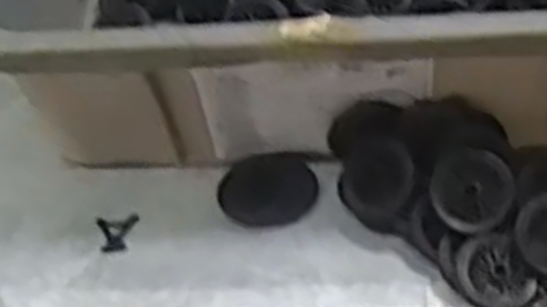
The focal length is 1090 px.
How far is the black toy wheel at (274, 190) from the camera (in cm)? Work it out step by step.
Endpoints: (216, 189), (320, 189)
Physical span: about 5.1 cm
Span in pixels = 320 - 216 = 104 px
Depth = focal length * physical span / span in pixels = 1090 * 5.1 / 104 = 53.5 cm
